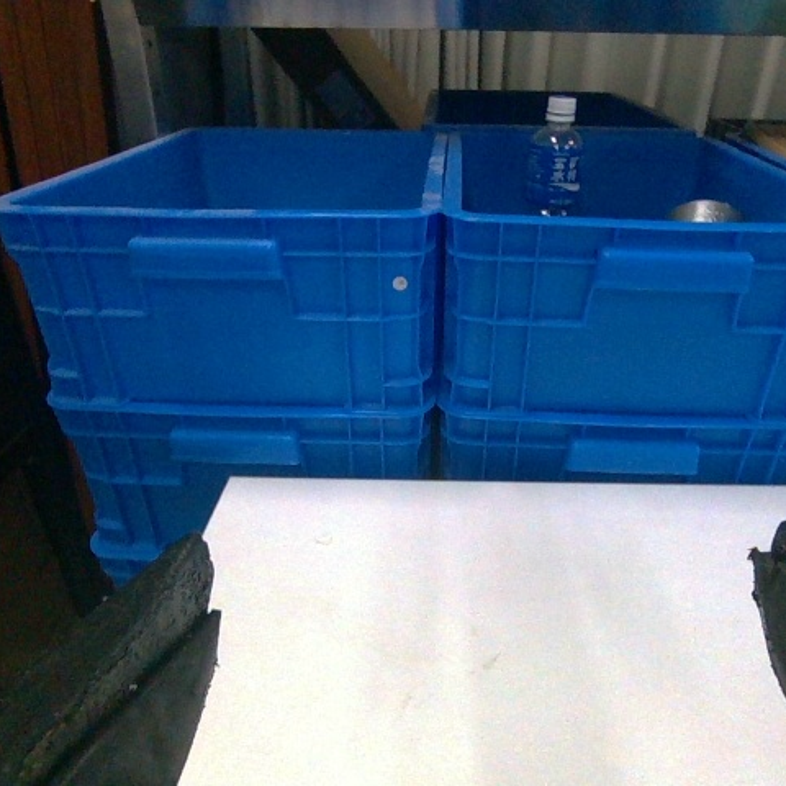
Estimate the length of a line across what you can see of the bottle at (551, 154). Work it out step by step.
Physical span: about 5.6 cm
Edges: (529, 153), (580, 156)
Apparent span = sqrt((580 - 529)^2 + (156 - 153)^2) = 51 px
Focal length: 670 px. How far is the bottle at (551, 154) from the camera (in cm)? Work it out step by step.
Depth = focal length * physical span / apparent span = 670 * 5.6 / 51 = 73.6 cm
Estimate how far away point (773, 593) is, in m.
0.097
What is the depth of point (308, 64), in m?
1.182
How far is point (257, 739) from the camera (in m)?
0.341
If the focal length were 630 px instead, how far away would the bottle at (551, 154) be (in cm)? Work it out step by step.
Depth = focal length * physical span / apparent span = 630 * 5.6 / 51 = 69.2 cm
